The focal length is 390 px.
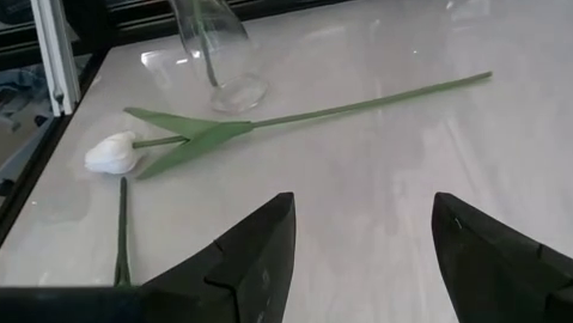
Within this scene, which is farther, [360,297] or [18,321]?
[360,297]

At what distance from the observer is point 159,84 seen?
0.400 m

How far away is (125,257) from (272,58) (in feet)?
0.719

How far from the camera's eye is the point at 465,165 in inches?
9.69

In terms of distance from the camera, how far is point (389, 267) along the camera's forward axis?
21.9 centimetres

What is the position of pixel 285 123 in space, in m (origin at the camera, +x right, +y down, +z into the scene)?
(0.000, -0.031, 0.317)

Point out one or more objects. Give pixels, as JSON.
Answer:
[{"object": "clear glass vase", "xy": [200, 11]}]

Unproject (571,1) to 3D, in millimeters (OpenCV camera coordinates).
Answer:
(262, -147, 320)

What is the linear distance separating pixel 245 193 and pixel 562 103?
9.38 inches

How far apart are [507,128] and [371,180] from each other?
0.104 metres

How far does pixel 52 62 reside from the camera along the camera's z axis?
0.409 metres

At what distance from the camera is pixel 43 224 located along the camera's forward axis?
0.316 m

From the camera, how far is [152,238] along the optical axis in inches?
10.99

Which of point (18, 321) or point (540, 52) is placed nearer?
point (18, 321)

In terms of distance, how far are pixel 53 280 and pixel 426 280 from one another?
0.801ft

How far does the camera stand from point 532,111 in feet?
0.846

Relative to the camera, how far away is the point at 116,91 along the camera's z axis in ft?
1.350

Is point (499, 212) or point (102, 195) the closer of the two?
point (499, 212)
